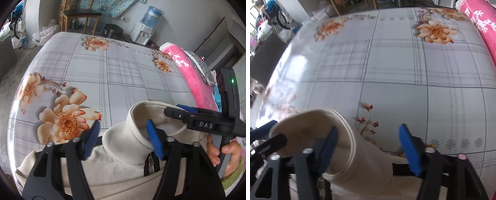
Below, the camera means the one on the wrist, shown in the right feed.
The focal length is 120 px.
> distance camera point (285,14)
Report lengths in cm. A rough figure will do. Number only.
97
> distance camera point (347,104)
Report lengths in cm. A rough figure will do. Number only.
18
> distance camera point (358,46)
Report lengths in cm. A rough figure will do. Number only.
22
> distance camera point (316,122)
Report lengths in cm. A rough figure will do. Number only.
13
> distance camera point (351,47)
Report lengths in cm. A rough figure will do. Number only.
22
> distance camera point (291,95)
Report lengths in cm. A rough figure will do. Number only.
22
